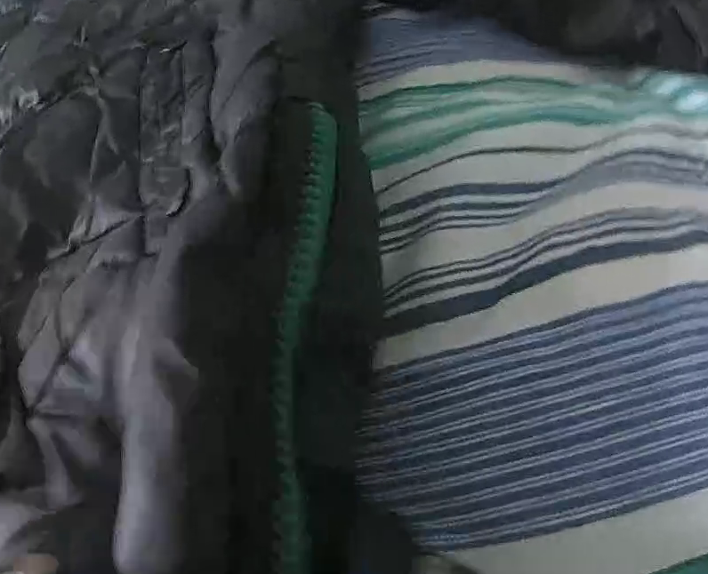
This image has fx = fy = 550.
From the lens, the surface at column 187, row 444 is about 8.6 cm away.
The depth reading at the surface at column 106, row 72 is 21.6 cm.
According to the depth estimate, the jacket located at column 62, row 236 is 16.2 cm from the camera.
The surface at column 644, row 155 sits 18.0 cm from the camera.
